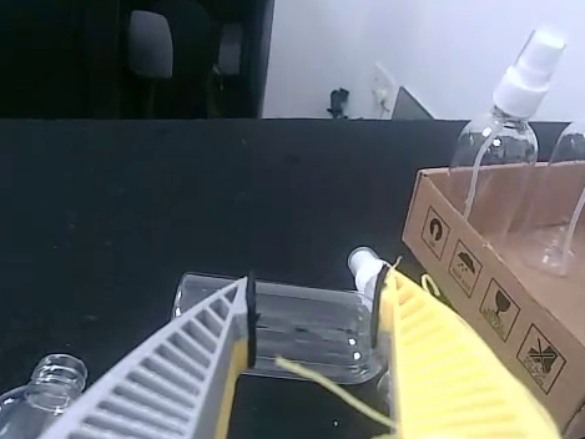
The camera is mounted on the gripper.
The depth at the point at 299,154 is 43.5cm.
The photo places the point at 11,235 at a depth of 32.3cm.
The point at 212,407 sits 9.7cm from the camera.
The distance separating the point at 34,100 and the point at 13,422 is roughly 68.5cm.
